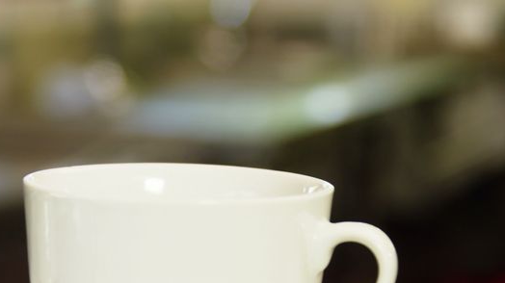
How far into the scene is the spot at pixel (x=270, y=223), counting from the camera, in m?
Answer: about 0.524 m
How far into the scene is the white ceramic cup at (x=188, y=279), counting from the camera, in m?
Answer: about 0.522 m
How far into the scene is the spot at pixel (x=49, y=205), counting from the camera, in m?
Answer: about 0.536 m
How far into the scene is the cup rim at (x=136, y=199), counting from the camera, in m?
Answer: about 0.519 m
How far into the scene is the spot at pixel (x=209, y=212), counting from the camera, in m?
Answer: about 0.516 m
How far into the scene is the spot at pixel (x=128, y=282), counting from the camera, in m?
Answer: about 0.525 m
